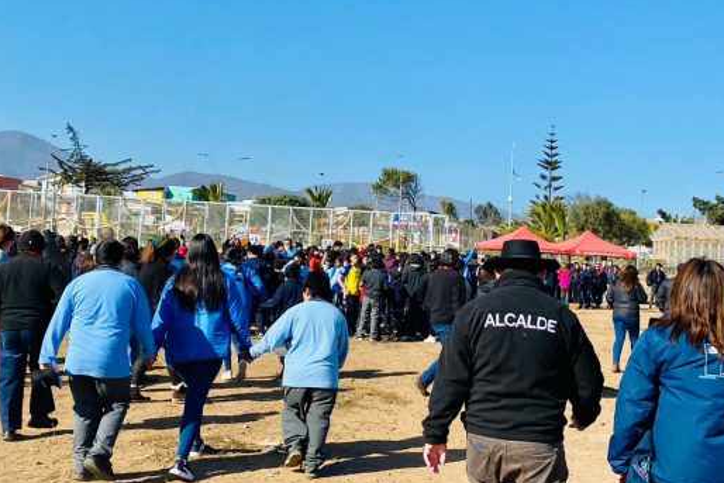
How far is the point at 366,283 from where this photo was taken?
16787 mm

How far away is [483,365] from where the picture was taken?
4.07 meters

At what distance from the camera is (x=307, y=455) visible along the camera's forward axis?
6932 millimetres

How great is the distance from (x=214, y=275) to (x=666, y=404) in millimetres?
4752

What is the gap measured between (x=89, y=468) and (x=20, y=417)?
1.70 m

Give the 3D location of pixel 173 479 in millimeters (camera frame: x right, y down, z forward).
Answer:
(-1426, 1811, 6709)

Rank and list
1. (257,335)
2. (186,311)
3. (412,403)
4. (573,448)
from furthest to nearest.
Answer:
1. (257,335)
2. (412,403)
3. (573,448)
4. (186,311)

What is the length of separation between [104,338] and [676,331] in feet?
13.6

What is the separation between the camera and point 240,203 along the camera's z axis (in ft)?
116

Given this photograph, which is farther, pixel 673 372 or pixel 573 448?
pixel 573 448

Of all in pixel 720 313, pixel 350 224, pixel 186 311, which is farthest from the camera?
pixel 350 224

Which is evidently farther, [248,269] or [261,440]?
[248,269]

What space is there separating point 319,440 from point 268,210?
27018 millimetres

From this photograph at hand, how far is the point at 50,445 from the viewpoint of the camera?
24.9 ft

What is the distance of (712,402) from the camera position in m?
3.57

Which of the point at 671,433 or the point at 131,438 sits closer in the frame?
the point at 671,433

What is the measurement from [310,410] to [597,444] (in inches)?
132

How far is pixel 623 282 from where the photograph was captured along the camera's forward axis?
506 inches

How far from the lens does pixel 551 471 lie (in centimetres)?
394

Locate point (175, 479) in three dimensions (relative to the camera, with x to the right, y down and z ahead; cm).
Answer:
(-141, 181, 670)

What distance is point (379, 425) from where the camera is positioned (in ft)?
29.9

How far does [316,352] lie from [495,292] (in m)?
2.86

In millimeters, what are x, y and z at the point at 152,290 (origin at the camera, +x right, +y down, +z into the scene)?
(-2472, 582, 10371)
